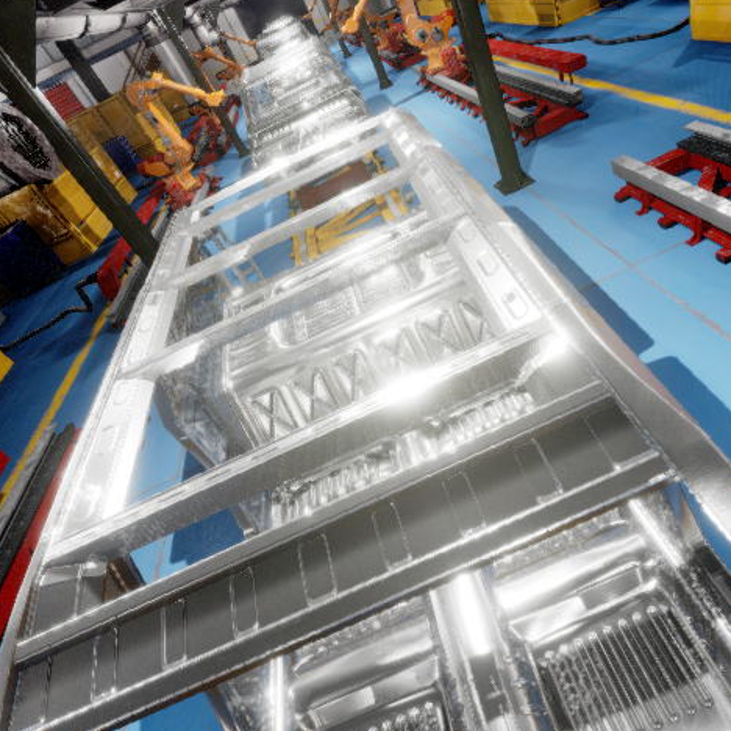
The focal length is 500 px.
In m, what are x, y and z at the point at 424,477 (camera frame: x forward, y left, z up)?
(0.92, -0.11, -0.20)

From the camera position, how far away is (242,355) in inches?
121

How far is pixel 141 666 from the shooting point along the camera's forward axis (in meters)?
0.97

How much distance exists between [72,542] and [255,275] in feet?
18.7

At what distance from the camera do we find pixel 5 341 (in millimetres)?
8919

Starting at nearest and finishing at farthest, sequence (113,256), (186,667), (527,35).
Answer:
1. (186,667)
2. (113,256)
3. (527,35)

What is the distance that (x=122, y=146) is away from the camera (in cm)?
1624

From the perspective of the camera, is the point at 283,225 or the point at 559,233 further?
the point at 559,233

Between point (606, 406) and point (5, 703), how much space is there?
3.93 ft

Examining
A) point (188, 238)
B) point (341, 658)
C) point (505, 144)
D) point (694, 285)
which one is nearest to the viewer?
point (341, 658)

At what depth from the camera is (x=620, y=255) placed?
3.84 m

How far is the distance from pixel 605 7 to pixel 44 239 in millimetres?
12594

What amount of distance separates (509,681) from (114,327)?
6969mm

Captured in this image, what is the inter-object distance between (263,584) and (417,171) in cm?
164

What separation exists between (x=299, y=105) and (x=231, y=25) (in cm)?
2284

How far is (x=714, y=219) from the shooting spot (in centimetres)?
323

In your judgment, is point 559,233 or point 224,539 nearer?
point 224,539

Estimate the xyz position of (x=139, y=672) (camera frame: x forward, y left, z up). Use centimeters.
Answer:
(97, 39, -53)

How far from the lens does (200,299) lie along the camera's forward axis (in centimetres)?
318

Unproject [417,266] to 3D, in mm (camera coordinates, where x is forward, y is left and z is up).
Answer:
(2943, -321, 606)

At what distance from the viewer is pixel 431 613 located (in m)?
2.18

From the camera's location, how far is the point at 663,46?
6.55 metres

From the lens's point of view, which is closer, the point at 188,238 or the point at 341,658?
the point at 341,658
